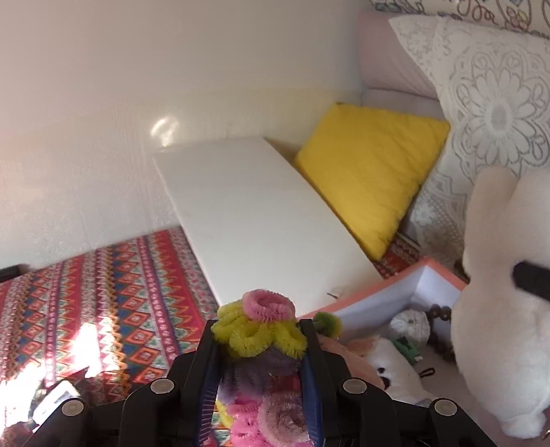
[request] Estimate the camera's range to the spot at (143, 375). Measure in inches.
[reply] 10.4 inches
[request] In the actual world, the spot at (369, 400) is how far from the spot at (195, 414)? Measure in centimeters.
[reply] 5.2 centimeters
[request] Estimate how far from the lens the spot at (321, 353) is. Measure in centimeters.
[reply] 8.6 centimeters
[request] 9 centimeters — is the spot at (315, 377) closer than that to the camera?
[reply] yes
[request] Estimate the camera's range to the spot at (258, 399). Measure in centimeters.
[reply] 9.0 centimeters
